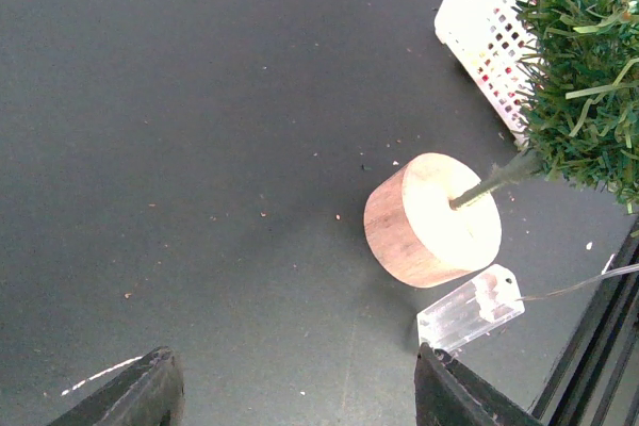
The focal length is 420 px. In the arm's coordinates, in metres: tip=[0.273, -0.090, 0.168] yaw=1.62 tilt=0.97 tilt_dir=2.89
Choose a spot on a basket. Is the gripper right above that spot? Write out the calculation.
Basket: at (476, 23)
Going straight down, the gripper lands at: (185, 406)
Error right in the picture ≈ 0.237 m
Error up in the picture ≈ 0.364 m
Picture right, in the arm's axes = (cos(yaw), sin(yaw)) = (cos(1.62), sin(1.62)) = (-0.049, 0.999)
Picture up, in the arm's axes = (-sin(yaw), cos(yaw)) = (-0.999, -0.049)
Move = error right × picture right + error up × picture up = 0.237 × (-0.049, 0.999) + 0.364 × (-0.999, -0.049) = (-0.375, 0.219) m
Target = tip + move = (0.273, -0.090) + (-0.375, 0.219) = (-0.102, 0.129) m
Length of the move = √((-0.375)² + 0.219²) = 0.434 m
Lined up (within 0.02 m)? 0.434 ≥ 0.02, so no
